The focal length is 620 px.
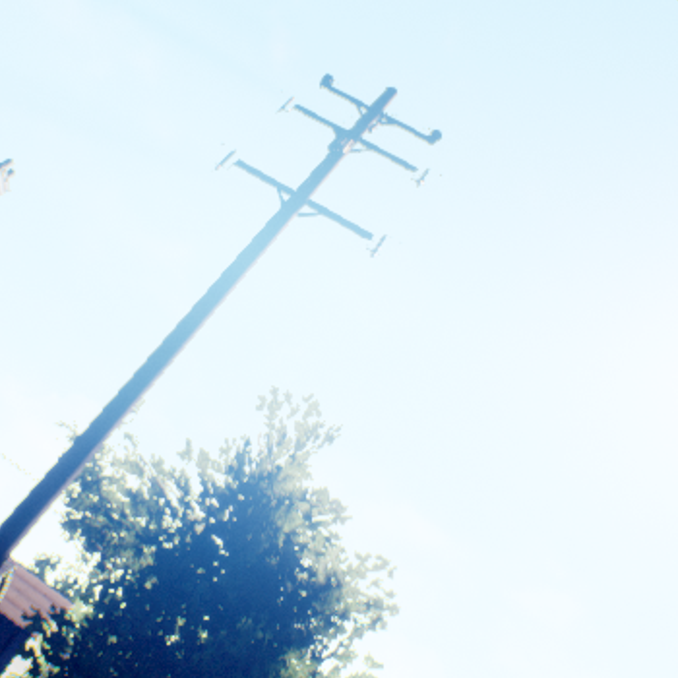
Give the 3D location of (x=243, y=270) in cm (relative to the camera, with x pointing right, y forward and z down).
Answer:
(-109, 670, -79)

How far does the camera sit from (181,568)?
24.5ft

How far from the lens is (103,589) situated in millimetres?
7000

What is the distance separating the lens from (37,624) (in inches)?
262

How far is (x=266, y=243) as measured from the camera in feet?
23.0

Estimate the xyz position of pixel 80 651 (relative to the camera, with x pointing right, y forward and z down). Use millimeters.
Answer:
(-2595, 6305, 3029)

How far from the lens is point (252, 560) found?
7042 mm

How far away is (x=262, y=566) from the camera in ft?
26.4

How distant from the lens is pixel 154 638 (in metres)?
6.58

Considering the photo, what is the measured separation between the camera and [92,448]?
17.1 feet

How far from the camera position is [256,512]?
7.95 m
